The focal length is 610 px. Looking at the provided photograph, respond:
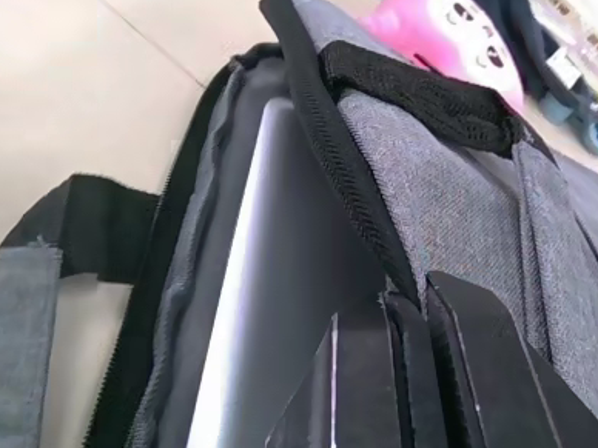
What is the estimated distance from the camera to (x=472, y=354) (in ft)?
0.219

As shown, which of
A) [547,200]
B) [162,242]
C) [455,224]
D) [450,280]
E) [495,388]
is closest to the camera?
[495,388]

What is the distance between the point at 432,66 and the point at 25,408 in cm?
24.8

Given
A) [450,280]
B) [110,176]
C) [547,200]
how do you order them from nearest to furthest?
1. [450,280]
2. [547,200]
3. [110,176]

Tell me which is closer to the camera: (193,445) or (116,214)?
(193,445)

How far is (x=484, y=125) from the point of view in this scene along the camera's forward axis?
0.530 feet

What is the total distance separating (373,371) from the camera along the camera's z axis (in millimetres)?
66

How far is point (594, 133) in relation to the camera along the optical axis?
1.441 ft

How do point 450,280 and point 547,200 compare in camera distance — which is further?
point 547,200

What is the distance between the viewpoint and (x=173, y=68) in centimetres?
27.4

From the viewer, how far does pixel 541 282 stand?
0.120m

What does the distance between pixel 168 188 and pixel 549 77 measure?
0.335 m

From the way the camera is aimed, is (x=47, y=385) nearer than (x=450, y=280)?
No

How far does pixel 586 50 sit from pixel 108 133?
386 mm

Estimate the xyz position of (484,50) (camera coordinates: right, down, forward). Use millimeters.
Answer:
(97, -91, 315)

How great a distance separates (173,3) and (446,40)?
0.136m

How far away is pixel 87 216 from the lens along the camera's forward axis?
0.598ft

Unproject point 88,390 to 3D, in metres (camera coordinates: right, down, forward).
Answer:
(-0.054, 0.043, 0.159)

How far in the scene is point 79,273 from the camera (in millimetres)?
173

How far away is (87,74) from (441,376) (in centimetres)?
21.8

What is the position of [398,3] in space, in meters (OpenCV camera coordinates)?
(0.053, -0.117, 0.327)

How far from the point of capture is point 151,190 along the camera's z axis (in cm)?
22.2
